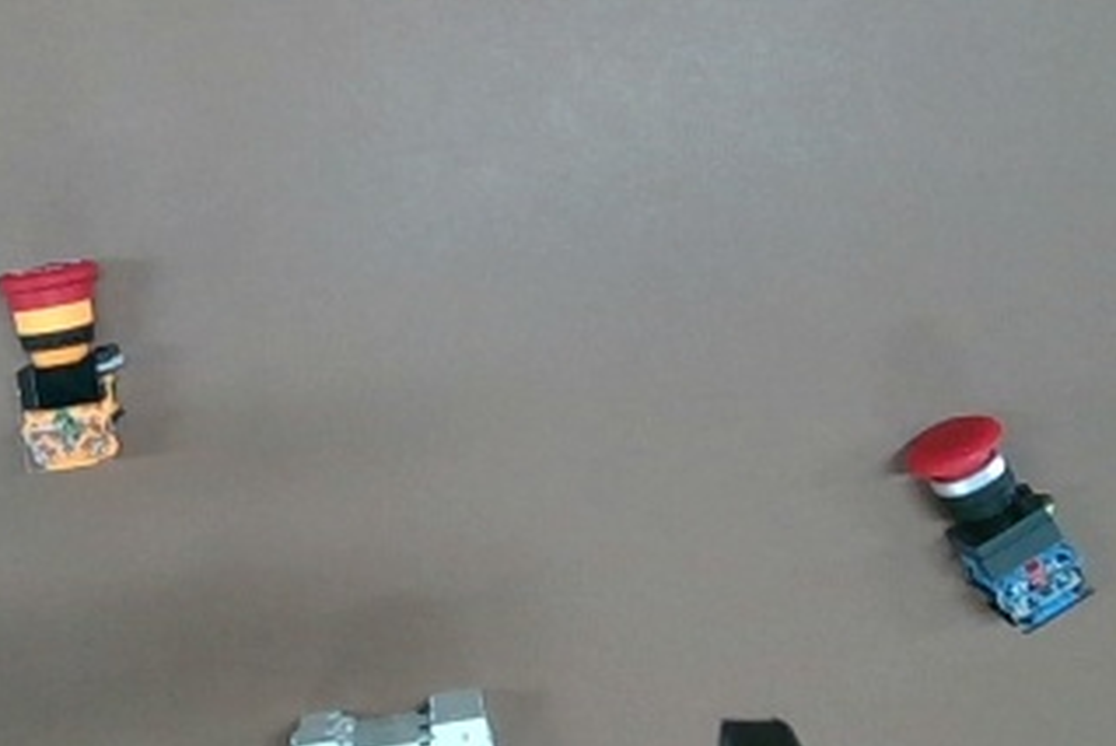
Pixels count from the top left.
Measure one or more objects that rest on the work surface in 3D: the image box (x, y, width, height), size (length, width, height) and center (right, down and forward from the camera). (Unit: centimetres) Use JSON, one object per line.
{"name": "blue toy with red cap", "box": [906, 413, 186, 217], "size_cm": [8.1, 3.8, 3.3], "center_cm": [16.7, 5.6, 55.4]}

